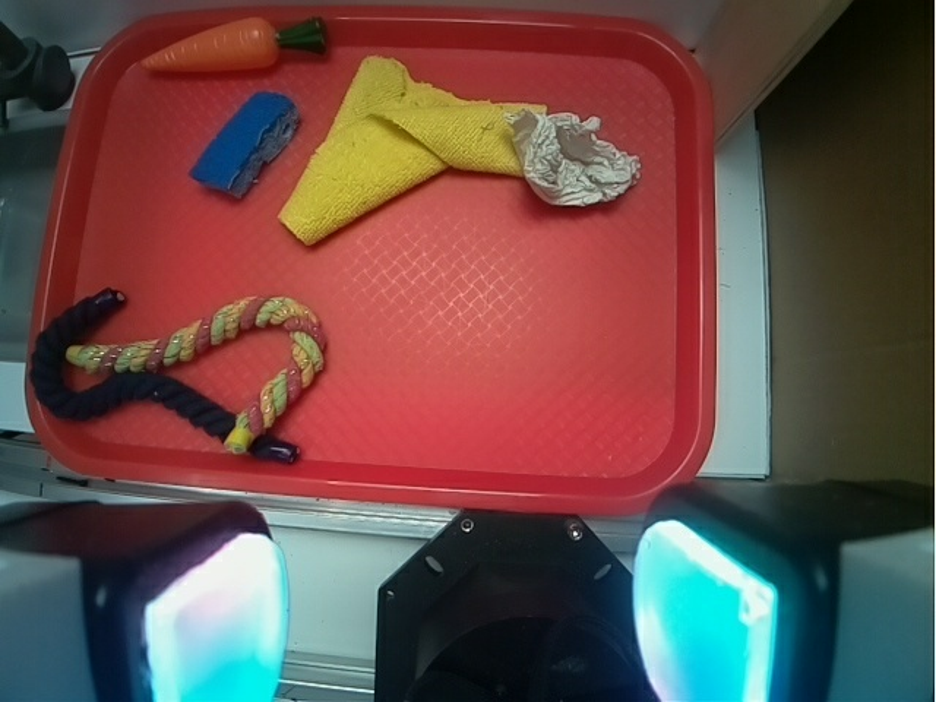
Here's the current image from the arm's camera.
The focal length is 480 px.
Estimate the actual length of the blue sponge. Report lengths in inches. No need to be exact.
about 3 inches
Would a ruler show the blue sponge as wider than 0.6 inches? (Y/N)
Y
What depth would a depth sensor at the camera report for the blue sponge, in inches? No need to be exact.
about 11 inches
